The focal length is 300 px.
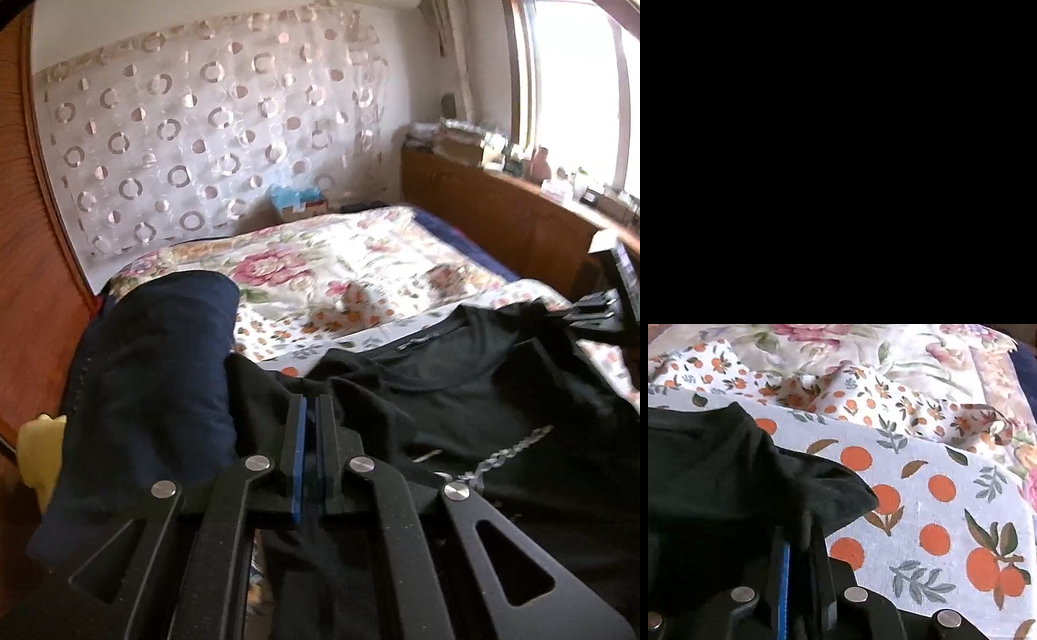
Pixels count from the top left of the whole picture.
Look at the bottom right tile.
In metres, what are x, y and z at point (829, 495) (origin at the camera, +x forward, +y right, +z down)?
(0.153, -0.007, 0.007)

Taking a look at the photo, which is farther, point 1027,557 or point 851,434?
point 851,434

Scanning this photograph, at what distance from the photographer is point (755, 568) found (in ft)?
0.30

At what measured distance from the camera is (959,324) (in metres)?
0.88

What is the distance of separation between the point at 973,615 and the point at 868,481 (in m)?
0.10

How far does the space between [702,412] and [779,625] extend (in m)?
0.17

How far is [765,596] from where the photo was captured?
0.08 meters

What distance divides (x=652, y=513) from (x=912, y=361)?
0.67m

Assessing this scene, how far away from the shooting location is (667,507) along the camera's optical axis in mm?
149

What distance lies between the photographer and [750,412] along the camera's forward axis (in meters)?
0.21

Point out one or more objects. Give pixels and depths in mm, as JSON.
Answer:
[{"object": "floral bedspread", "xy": [823, 332], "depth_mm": 722}, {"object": "orange-print sheet", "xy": [946, 517], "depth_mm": 176}]

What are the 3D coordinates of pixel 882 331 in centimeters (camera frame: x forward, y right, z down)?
(75.9, 12.0, -40.4)

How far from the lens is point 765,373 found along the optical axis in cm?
56.9

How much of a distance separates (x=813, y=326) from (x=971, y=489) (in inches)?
27.71

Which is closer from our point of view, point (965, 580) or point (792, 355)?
point (965, 580)

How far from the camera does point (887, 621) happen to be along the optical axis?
7.2cm

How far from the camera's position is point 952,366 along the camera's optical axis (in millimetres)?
692

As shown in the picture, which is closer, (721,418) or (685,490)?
(685,490)
